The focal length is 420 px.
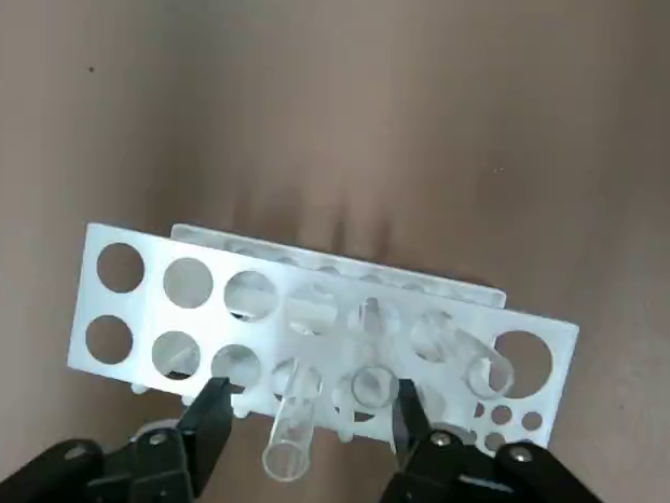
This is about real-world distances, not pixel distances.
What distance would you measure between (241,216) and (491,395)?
18.7cm

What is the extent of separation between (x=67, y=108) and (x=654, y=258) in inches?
15.85

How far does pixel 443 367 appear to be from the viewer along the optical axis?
18.6cm

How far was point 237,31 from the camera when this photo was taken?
27.4 centimetres

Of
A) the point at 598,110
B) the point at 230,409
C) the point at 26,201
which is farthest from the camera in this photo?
the point at 26,201

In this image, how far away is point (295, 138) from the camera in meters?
0.277

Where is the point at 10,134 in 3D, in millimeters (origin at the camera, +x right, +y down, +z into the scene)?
(-223, -80, 287)

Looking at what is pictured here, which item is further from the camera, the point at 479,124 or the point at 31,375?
the point at 31,375

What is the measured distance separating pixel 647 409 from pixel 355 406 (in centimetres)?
22.1

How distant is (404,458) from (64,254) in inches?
11.00

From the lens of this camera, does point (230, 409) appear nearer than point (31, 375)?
Yes

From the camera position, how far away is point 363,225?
27.8cm

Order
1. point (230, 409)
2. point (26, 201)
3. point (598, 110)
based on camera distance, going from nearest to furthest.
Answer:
point (230, 409) < point (598, 110) < point (26, 201)

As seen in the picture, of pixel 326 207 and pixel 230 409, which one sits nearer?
pixel 230 409

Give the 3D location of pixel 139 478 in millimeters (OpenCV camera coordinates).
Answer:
(-39, 46, 82)

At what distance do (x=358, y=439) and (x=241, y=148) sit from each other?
0.702 ft

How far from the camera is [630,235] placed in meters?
0.269

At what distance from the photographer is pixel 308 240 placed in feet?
0.919

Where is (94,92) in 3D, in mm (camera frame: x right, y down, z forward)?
(-162, -107, 282)

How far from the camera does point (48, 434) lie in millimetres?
299

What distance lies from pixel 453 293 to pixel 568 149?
11.8cm

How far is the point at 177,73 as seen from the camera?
0.913ft

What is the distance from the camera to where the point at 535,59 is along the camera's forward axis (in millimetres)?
266
